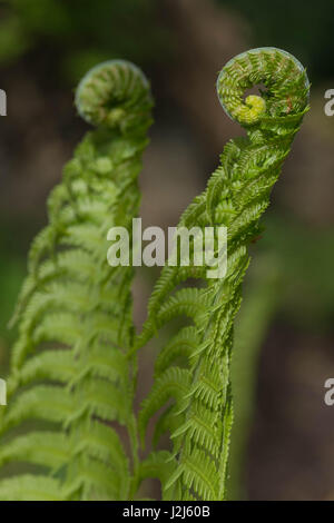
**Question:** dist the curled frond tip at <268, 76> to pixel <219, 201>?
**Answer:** Roughly 6 cm.

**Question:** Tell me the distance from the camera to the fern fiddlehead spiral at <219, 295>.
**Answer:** Roughly 41 cm.

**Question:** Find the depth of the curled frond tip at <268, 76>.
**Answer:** Roughly 40 cm.

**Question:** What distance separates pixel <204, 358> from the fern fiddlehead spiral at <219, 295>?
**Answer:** Roughly 3 cm.

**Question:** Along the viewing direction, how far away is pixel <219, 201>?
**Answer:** Roughly 43 cm.

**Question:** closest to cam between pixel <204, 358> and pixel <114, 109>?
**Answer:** Pixel <204, 358>.

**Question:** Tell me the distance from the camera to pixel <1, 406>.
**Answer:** Roughly 55 cm.

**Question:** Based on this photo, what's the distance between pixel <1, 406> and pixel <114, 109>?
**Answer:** Roughly 17 cm.

